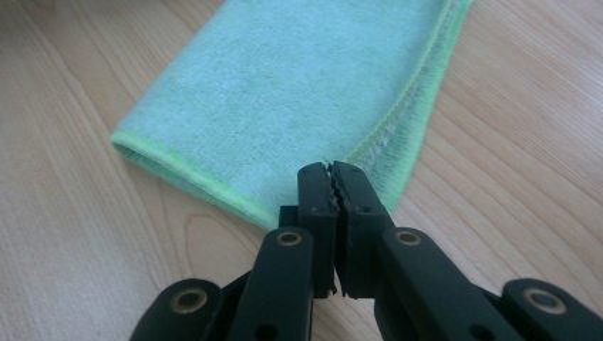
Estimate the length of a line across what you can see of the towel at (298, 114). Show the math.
Physical size ≈ 13.7 cm
Edge pixels: (128, 114), (428, 114)
Size in the image = 428 - 128 = 300 px
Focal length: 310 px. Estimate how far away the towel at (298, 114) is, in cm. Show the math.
Depth = focal length * physical size / size in the image = 310 * 13.7 / 300 = 14.2 cm
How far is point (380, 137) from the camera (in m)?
0.133
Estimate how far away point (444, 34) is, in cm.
16.8
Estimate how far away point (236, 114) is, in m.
0.137
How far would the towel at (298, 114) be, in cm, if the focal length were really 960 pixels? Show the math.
Depth = focal length * physical size / size in the image = 960 * 13.7 / 300 = 43.8 cm
